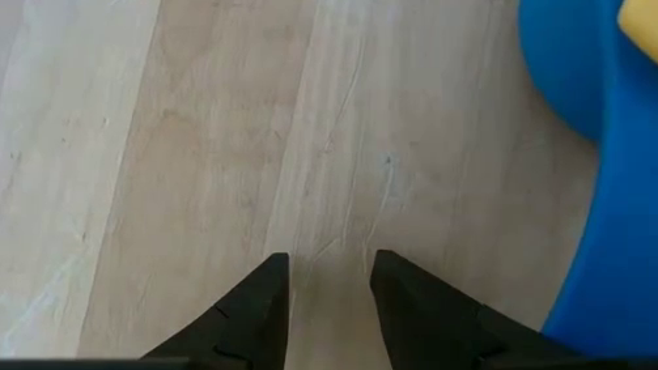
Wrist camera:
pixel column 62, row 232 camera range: 107mm.
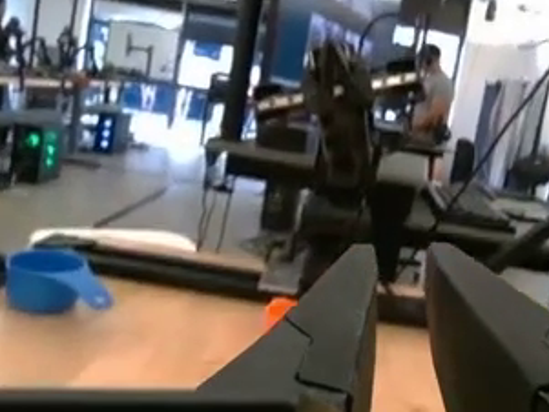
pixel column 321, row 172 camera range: 752mm.
